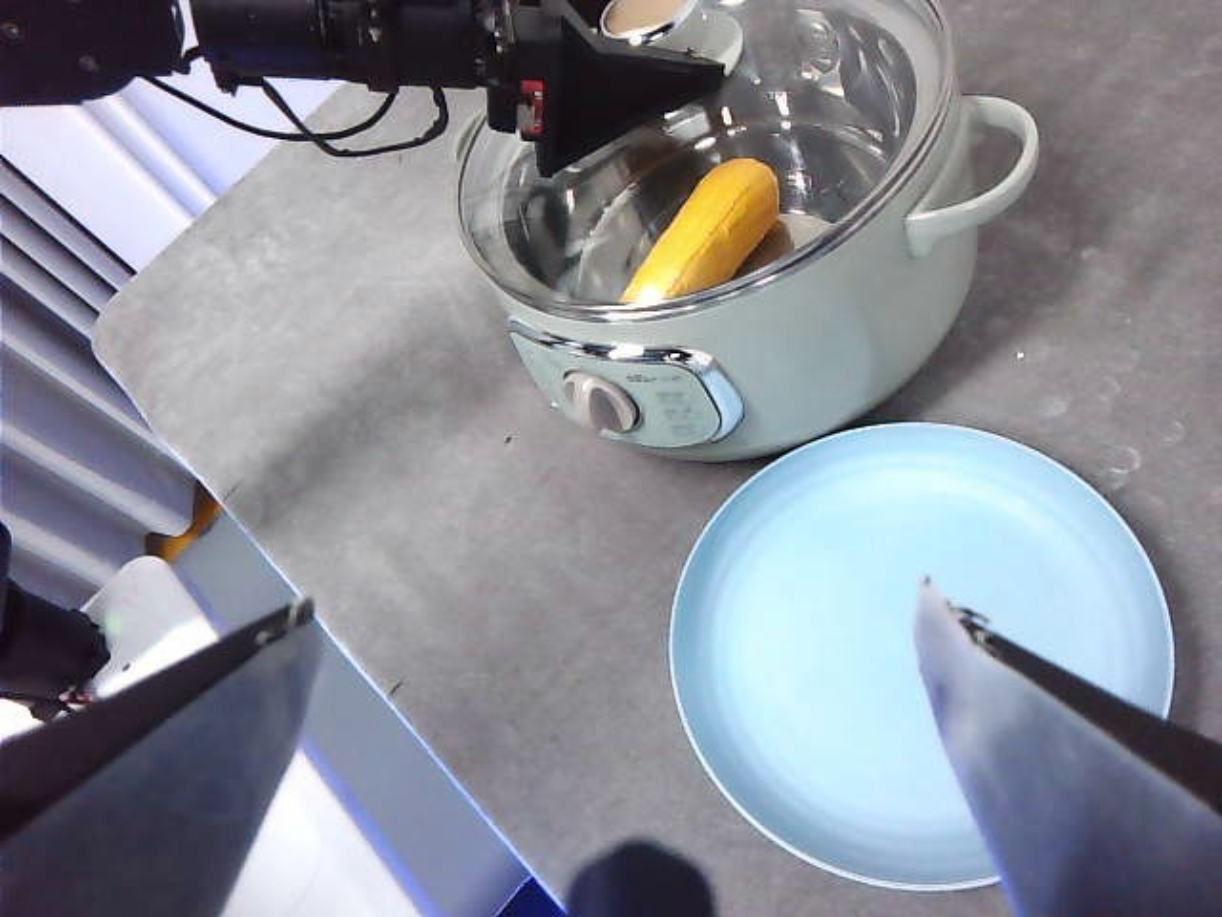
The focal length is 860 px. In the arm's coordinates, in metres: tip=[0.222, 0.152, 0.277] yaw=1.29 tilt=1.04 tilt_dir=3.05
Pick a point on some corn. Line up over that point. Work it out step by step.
Corn: pixel (732, 209)
Going straight down, the gripper lands at: (828, 911)
Offset right in the image ≈ 0.004 m
Offset up in the image ≈ 0.309 m
Image right, in the arm's axes = (cos(yaw), sin(yaw)) = (cos(1.29), sin(1.29)) = (0.277, 0.961)
Image up, in the arm's axes = (-sin(yaw), cos(yaw)) = (-0.961, 0.277)
Move = offset right × image right + offset up × image up = 0.004 × (0.277, 0.961) + 0.309 × (-0.961, 0.277) = (-0.296, 0.089) m
Target = tip + move = (0.222, 0.152) + (-0.296, 0.089) = (-0.074, 0.241) m
Length of the move = √((-0.296)² + 0.089²) = 0.309 m
Lined up before moving (within 0.02 m)? 0.309 ≥ 0.02, so no
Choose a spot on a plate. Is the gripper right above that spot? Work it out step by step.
Plate: pixel (799, 692)
Going straight down, the gripper lands at: (828, 911)
Offset right in the image ≈ 0.001 m
Offset up in the image ≈ 0.084 m
Image right, in the arm's axes = (cos(yaw), sin(yaw)) = (cos(1.29), sin(1.29)) = (0.277, 0.961)
Image up, in the arm's axes = (-sin(yaw), cos(yaw)) = (-0.961, 0.277)
Move = offset right × image right + offset up × image up = 0.001 × (0.277, 0.961) + 0.084 × (-0.961, 0.277) = (-0.080, 0.024) m
Target = tip + move = (0.222, 0.152) + (-0.080, 0.024) = (0.142, 0.176) m
Length of the move = √((-0.080)² + 0.024²) = 0.084 m
Lined up (within 0.02 m)? 0.084 ≥ 0.02, so no
